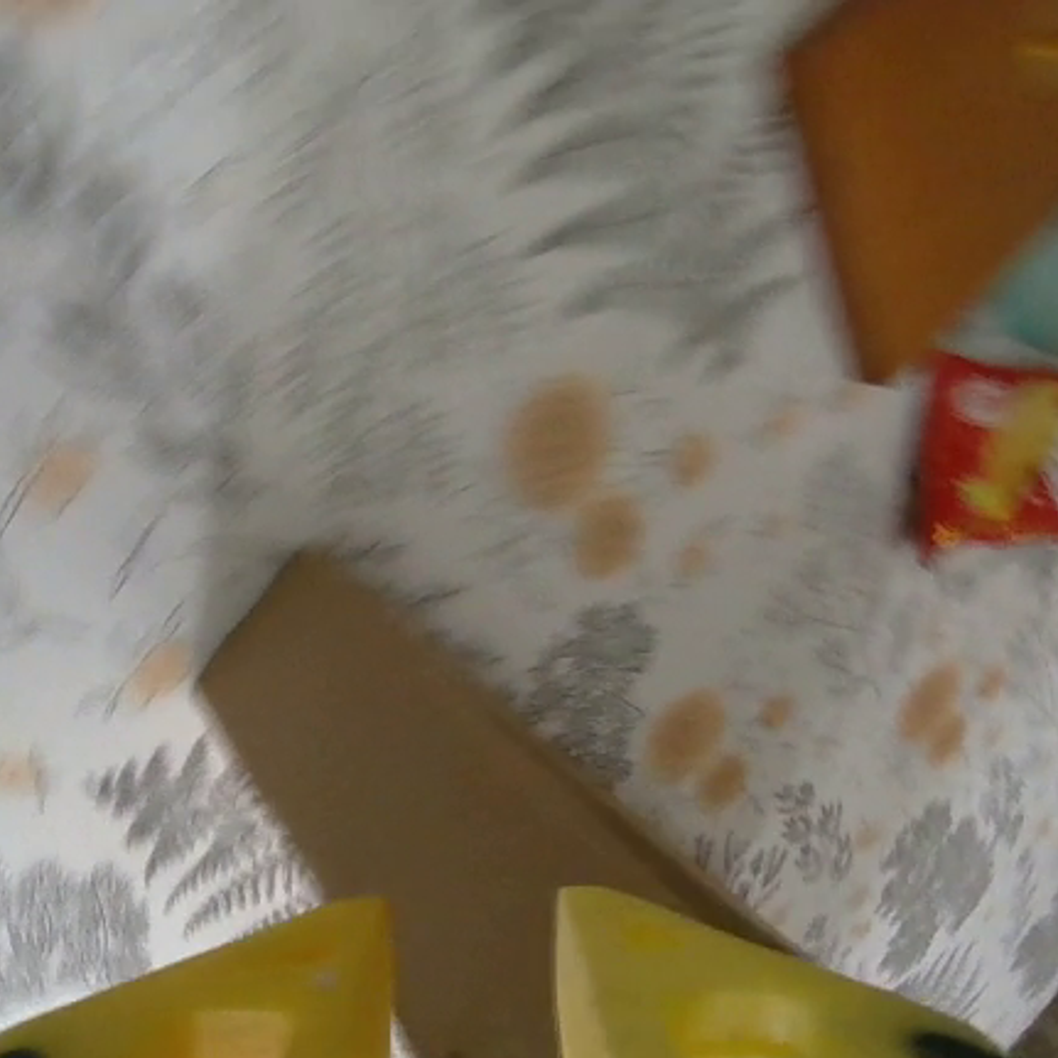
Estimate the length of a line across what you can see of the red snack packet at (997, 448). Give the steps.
Actual span ≈ 7.6 cm
Endpoints: (988, 544), (1005, 365)
Span in pixels = √((1005 − 988)² + (544 − 365)²) = 180 px
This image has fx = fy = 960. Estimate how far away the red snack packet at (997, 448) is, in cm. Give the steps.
Distance = focal length × actual span / span in pixels = 960 × 7.6 / 180 = 40.5 cm
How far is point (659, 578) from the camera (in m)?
0.333
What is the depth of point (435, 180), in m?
0.236
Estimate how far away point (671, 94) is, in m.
0.261
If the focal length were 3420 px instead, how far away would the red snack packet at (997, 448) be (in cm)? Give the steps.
Distance = focal length × actual span / span in pixels = 3420 × 7.6 / 180 = 144.4 cm
